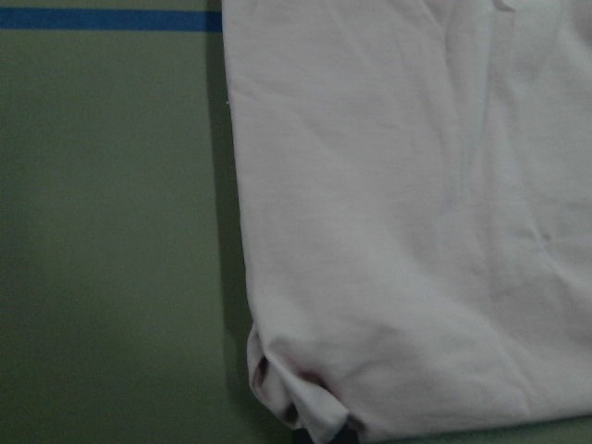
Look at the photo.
(1) Give me the range from the camera to the spot at 477,26. Measure in inches.
Solution: approx. 8.1 in
(2) How far off is the spot at 294,120 from whoever took this picture, in inches?
Solution: approx. 7.1 in
(3) Give me the depth of the spot at 207,302. Measure in inches.
Solution: approx. 6.4 in
(4) More than 4 in between the camera and the spot at 177,42?
Solution: yes
(5) Estimate, in the real 3D scene, the distance from the spot at 289,154 to the spot at 294,120. Measure in inches.
Solution: approx. 0.6 in
(6) depth from camera for the spot at 289,154
Measure in inches.
Solution: approx. 6.9 in
